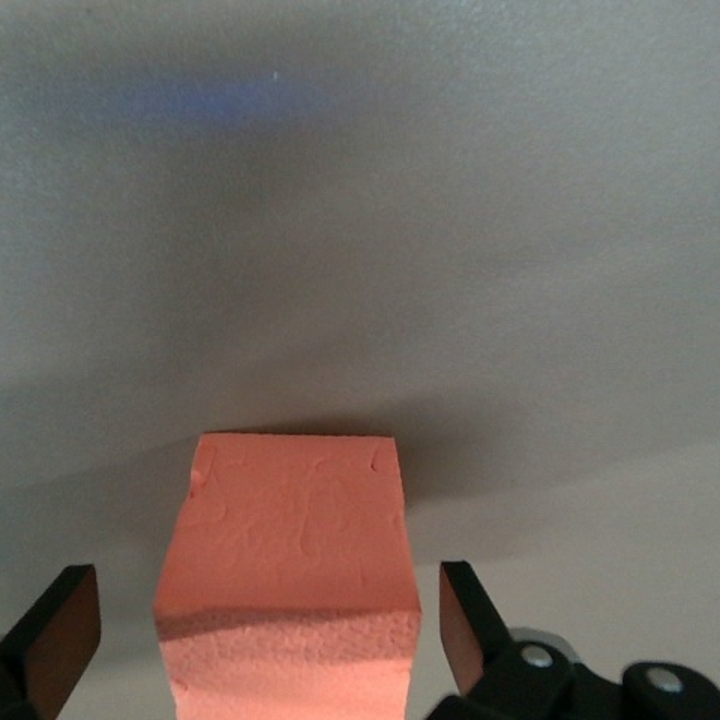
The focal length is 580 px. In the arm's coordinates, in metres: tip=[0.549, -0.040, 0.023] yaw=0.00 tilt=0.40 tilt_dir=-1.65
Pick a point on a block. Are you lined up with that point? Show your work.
Block: pixel (290, 578)
Where the gripper would land: (270, 573)
Offset right in the image: about 0.007 m
Offset up in the image: about 0.027 m
Image right, in the arm's axes = (cos(yaw), sin(yaw)) = (cos(0.00), sin(0.00)) = (1.000, 0.000)
Image up, in the arm's axes = (-sin(yaw), cos(yaw)) = (0.000, 1.000)
Move = offset right * image right + offset up * image up = 0.007 * (1.000, 0.000) + 0.027 * (0.000, 1.000) = (0.007, 0.027) m
Goal = tip + move = (0.549, -0.040) + (0.007, 0.027) = (0.556, -0.013) m
Length of the move = sqrt(0.007^2 + 0.027^2) = 0.028 m
Lined up (within 0.02 m)? 0.028 >= 0.02, so no
